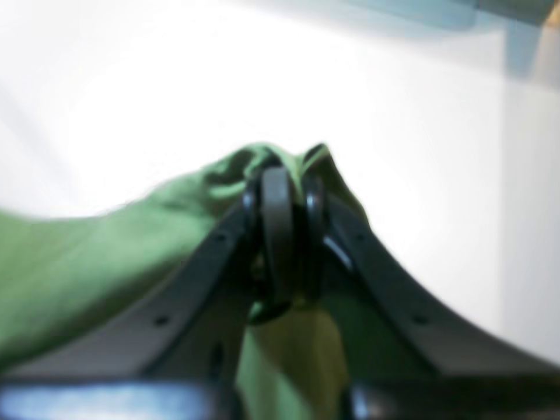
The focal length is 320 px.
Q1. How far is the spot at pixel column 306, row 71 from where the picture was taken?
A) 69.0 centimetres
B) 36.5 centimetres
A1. B) 36.5 centimetres

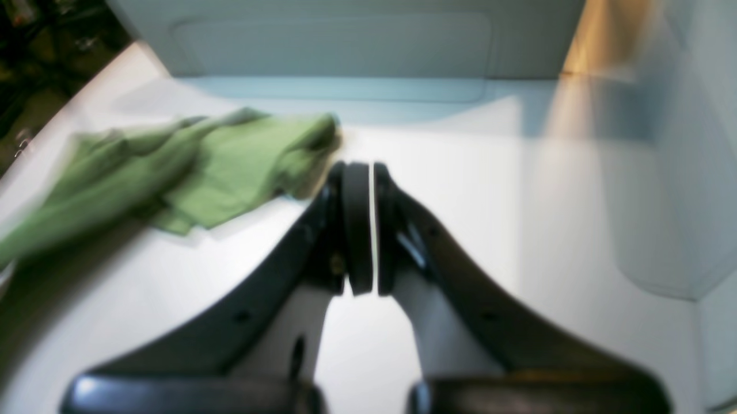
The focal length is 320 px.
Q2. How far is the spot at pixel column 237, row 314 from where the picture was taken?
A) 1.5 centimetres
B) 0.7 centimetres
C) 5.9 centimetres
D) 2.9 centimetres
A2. C) 5.9 centimetres

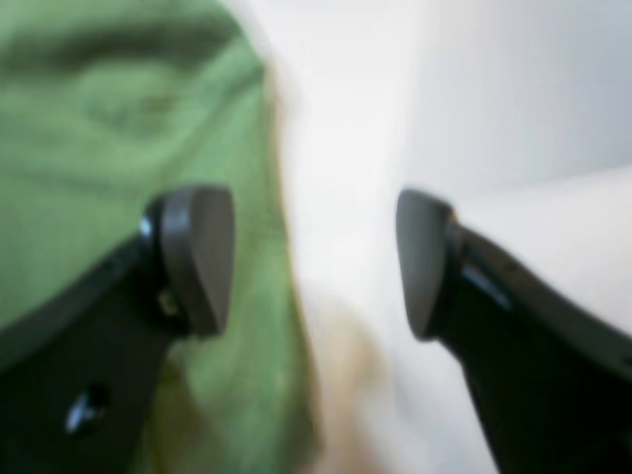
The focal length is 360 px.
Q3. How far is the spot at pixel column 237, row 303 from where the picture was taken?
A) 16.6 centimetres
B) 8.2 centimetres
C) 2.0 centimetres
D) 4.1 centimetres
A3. A) 16.6 centimetres

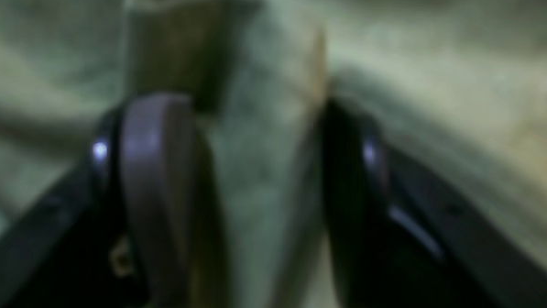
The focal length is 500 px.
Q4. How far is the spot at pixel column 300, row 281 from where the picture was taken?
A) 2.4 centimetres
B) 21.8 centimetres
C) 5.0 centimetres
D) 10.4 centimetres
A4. D) 10.4 centimetres

